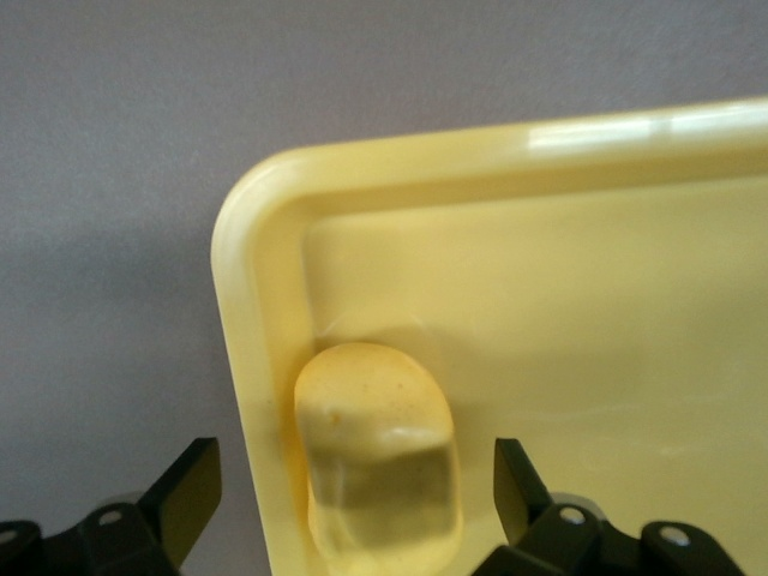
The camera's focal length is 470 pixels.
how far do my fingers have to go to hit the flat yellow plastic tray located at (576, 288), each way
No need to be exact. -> 9 cm to the right, then 6 cm up, then 3 cm forward
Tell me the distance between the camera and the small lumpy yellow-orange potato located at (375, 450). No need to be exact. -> 16 cm
